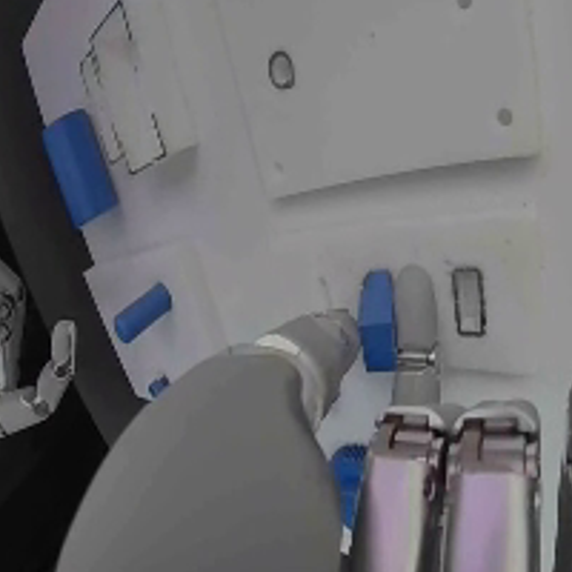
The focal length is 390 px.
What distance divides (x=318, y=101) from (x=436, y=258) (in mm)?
65

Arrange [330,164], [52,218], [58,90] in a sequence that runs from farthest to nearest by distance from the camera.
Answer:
[52,218] → [58,90] → [330,164]

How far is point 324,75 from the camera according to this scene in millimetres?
140

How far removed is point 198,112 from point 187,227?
0.192 feet

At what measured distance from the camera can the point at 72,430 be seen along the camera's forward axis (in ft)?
2.73

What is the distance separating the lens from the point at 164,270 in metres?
0.24

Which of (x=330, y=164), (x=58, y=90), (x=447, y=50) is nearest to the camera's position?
(x=447, y=50)

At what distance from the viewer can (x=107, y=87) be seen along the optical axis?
8.35 inches

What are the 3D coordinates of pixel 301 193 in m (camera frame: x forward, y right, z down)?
(0.175, 0.007, -0.034)

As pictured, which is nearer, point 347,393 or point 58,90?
point 347,393

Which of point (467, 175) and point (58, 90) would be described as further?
point (58, 90)

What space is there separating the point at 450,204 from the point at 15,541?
0.98 m

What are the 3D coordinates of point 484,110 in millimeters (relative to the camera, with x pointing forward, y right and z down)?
(111, 62, -47)

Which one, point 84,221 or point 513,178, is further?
point 84,221

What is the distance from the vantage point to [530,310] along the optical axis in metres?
0.12

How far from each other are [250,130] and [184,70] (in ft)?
0.16

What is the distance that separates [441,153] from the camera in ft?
0.41

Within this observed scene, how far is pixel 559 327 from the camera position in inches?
4.87

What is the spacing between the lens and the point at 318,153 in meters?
0.15

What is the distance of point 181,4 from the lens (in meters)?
0.18

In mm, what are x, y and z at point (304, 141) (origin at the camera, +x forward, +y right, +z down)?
(156, 7, -47)

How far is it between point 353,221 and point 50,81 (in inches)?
10.42

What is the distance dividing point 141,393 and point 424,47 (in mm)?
323
